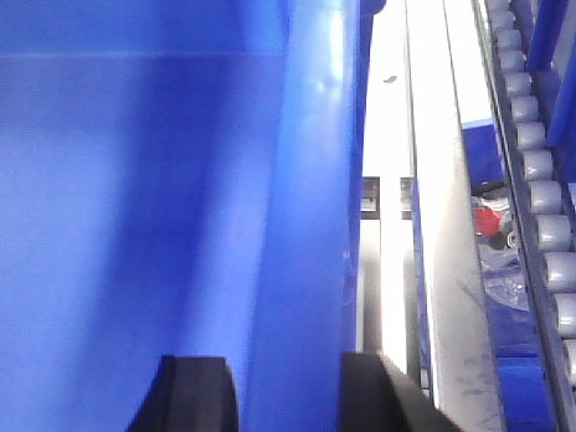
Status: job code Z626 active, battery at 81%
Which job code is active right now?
The active job code is Z626.
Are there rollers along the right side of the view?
Yes, a line of grey rollers runs down the right side.
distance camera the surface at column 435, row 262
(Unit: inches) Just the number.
17
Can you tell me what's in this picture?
A close view of a smooth blue plastic bin with dark gripper tips at the bottom edge, beside metal rails, a row of grey rollers and another blue container holding some items.
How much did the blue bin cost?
I can't tell from the photo.
